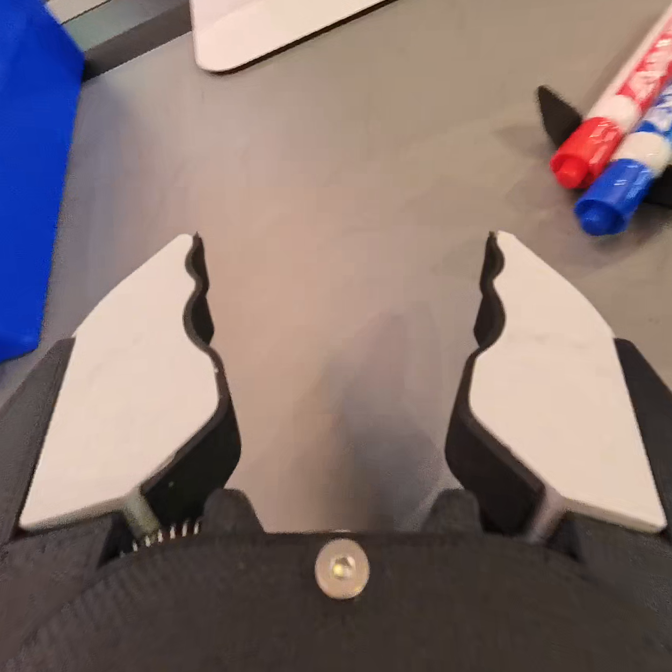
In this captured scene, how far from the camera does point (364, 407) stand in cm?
16.9

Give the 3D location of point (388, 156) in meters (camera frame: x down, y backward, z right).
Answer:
(-0.093, -0.204, 0.028)

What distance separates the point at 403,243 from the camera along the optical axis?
18.6 centimetres

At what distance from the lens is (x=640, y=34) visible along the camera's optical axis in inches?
7.12

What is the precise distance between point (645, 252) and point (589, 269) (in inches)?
0.81

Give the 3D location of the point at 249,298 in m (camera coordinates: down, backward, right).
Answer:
(-0.021, -0.202, -0.039)

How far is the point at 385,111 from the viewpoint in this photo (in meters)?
0.214

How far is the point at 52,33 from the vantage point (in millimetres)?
291

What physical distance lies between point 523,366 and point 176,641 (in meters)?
0.064

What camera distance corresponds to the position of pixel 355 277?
18.8 cm

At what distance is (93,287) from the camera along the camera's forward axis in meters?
0.236

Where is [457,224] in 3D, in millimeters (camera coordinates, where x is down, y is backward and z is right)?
(-51, -180, 54)

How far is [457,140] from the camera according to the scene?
0.636ft

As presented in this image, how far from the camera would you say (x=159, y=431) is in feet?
0.234
